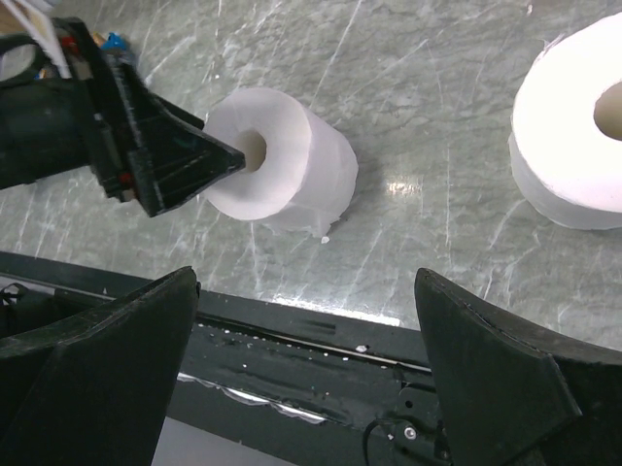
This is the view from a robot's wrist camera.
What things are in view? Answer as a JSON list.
["white paper roll", "white paper roll", "black robot gripper", "black gripper fingers at the bottom edge", "grey marbled tabletop", "black rail"]
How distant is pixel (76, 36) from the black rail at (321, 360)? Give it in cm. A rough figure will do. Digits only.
32
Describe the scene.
Two white paper rolls sit on a grey marbled tabletop, one of them cut off by the right edge of the photo. A black robot gripper reaches in from the left towards the other roll. A black rail runs along the table's edge, and two dark gripper fingers show at the bottom.
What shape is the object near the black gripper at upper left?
A cylinder with a hole through it
